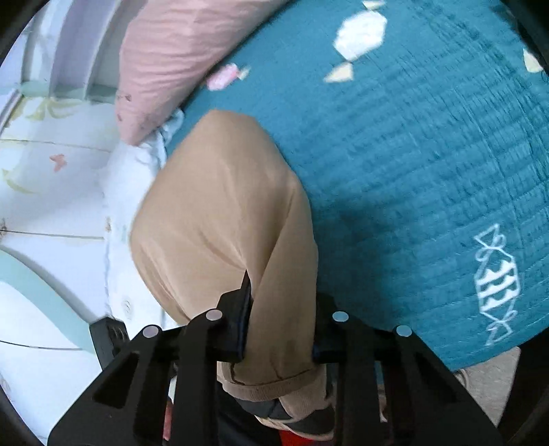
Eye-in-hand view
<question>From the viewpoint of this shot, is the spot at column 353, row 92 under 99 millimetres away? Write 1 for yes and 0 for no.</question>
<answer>0</answer>
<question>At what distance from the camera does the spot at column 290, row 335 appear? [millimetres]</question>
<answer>78 millimetres</answer>
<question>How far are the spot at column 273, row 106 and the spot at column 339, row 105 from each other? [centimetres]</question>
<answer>9.8 centimetres</answer>
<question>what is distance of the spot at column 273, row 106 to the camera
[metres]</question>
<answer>0.251 metres</answer>
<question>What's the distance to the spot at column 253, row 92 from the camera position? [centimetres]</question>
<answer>27.9 centimetres</answer>
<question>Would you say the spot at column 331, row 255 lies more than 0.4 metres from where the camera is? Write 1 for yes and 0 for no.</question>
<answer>0</answer>
